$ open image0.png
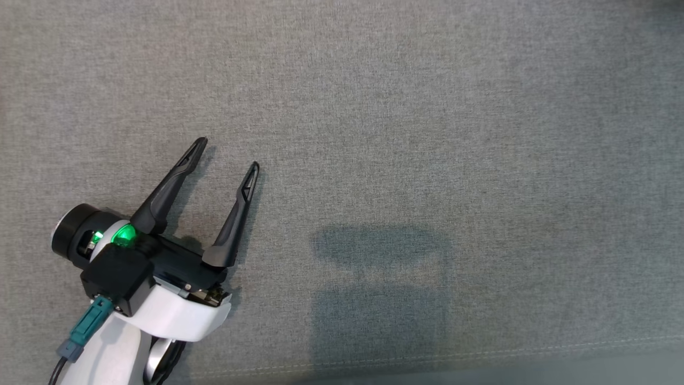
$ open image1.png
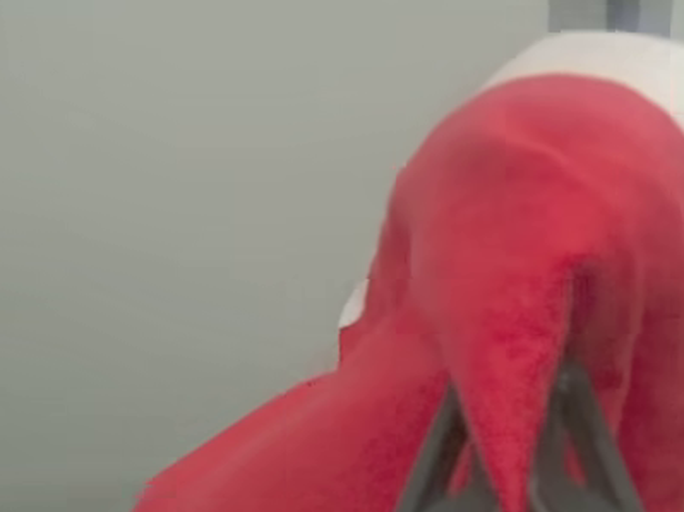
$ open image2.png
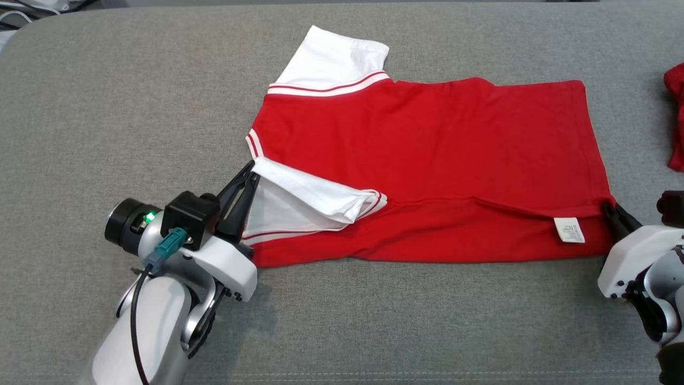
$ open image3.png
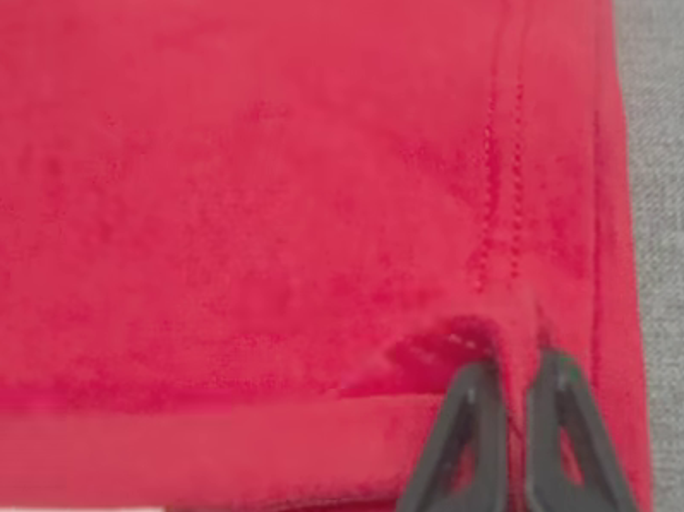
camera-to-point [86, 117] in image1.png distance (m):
0.48
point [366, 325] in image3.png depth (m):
0.13
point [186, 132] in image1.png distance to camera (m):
0.48
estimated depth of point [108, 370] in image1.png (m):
0.57
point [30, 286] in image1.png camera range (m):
0.54
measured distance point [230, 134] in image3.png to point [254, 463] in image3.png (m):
0.06
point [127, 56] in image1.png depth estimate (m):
0.46
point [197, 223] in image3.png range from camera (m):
0.14
